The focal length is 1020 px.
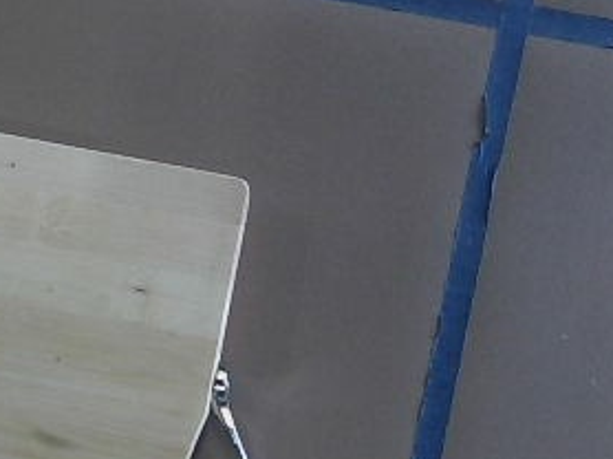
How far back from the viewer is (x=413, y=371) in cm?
36.2

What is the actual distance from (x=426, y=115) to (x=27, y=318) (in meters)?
0.16

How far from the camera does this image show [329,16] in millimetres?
370

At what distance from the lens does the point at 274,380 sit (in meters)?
0.36

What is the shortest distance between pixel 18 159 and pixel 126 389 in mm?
89

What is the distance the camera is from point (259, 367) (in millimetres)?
360

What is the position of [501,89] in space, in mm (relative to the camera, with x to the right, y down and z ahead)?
(68, -49, 370)

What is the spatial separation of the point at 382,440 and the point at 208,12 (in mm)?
165

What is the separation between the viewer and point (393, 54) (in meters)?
0.37

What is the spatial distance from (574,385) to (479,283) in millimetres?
48

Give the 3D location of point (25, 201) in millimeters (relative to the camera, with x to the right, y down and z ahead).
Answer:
(-98, -10, 350)

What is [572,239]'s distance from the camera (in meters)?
0.37

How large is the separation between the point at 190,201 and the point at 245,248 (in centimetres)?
2.7

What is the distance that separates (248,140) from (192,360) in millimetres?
81

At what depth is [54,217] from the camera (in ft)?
1.15

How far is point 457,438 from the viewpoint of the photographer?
36.1 centimetres

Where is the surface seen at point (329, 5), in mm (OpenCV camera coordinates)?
(8, -80, 370)

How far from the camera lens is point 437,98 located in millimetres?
369
